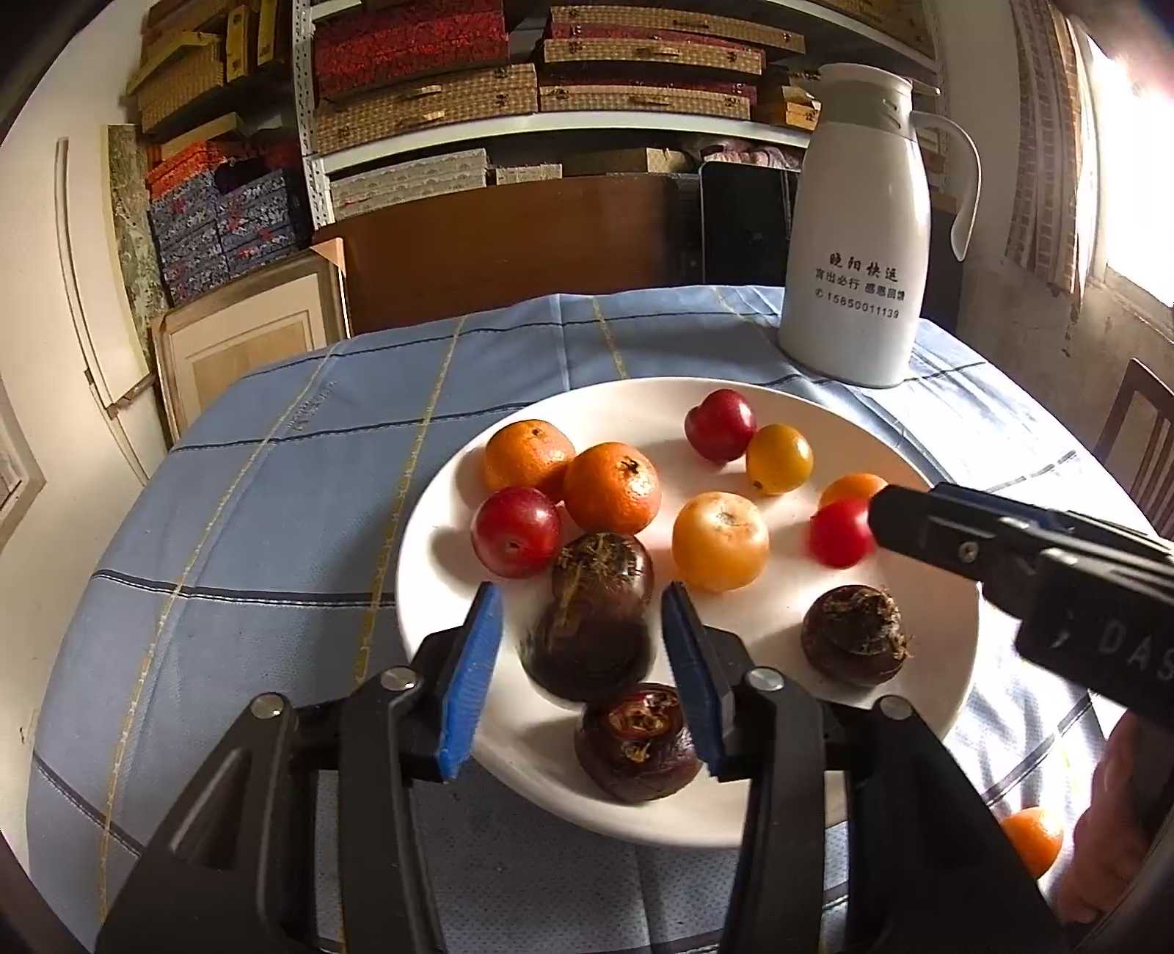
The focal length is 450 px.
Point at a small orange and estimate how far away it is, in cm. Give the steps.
Pixel: (613, 485)
Opposite edges: (564, 484), (660, 490)
Apparent size = √((660 - 564)² + (490 - 484)²) = 96 px
Real size ≈ 4.2 cm
Depth = focal length × real size / apparent size = 450 × 4.2 / 96 = 19.7 cm
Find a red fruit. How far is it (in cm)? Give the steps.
Pixel: (515, 531)
Opposite edges: (516, 487), (516, 577)
Apparent size = 577 - 487 = 90 px
Real size ≈ 3.7 cm
Depth = focal length × real size / apparent size = 450 × 3.7 / 90 = 18.5 cm
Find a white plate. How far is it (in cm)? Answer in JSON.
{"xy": [523, 737], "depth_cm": 12.9}
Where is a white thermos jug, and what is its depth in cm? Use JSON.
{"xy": [858, 260], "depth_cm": 28.3}
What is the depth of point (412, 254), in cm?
92.2
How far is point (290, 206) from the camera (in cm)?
83.0
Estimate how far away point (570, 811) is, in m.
0.094
